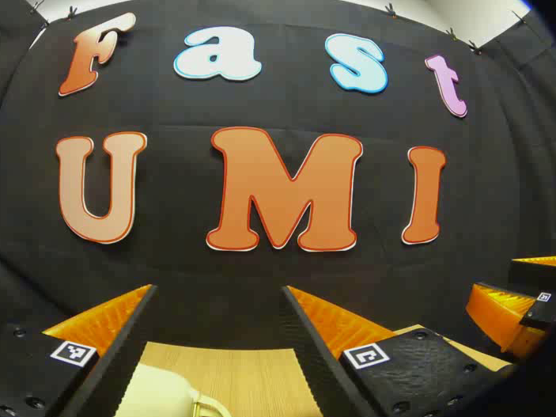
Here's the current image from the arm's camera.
point <324, 314> camera depth - 12.3cm
lens-to-point <326, 326> distance - 10.9cm
point <343, 354> depth estimate - 8.0cm
est. distance point <365, 331> to point <323, 351> - 2.9cm
